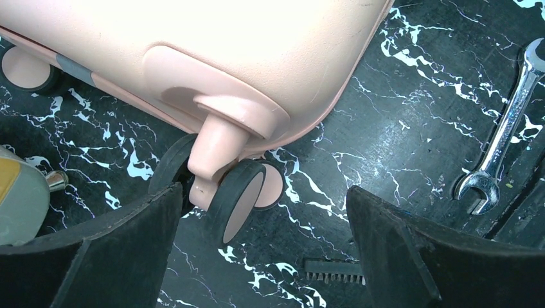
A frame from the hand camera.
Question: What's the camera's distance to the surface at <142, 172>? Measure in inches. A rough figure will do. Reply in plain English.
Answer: 14 in, roughly.

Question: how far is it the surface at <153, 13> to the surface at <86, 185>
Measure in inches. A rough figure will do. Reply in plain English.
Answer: It's about 11 in.

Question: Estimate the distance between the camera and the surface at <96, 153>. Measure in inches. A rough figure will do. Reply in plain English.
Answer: It's about 14 in away.

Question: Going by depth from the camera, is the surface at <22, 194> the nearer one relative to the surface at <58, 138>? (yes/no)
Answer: Yes.

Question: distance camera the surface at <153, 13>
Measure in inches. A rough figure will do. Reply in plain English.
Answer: The surface at <153, 13> sits about 6 in away.

